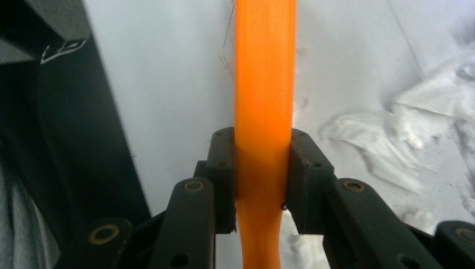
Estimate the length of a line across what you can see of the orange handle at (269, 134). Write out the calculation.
Real span ≈ 2.1 cm
Endpoints: (235, 134), (290, 134)
Span in the image = 290 − 235 = 55 px
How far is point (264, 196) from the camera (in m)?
0.09
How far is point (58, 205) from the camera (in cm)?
25.5
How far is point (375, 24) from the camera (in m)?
0.16
